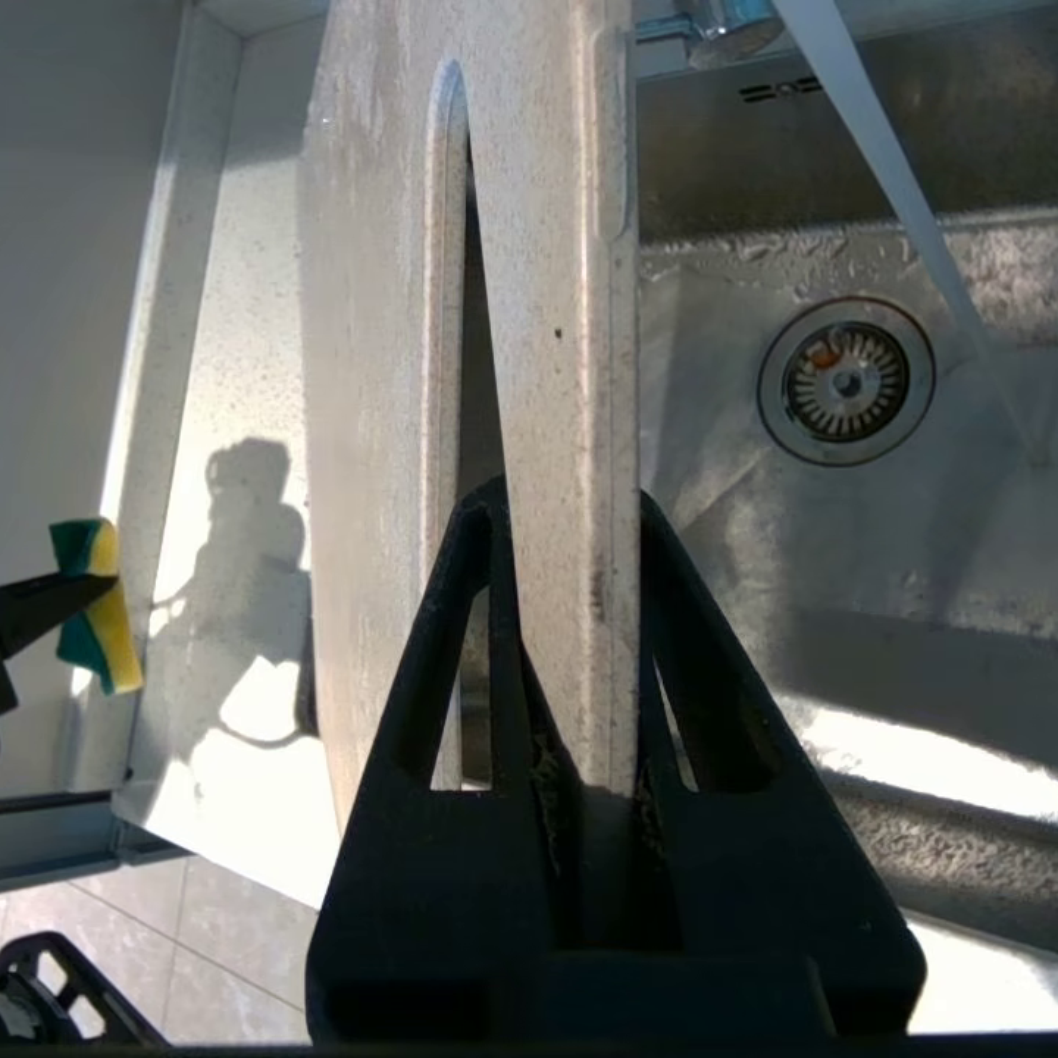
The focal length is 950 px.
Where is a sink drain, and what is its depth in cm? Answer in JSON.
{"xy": [847, 372], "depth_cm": 63.9}
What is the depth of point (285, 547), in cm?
63.4
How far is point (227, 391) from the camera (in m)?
0.688
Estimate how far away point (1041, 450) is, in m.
0.568
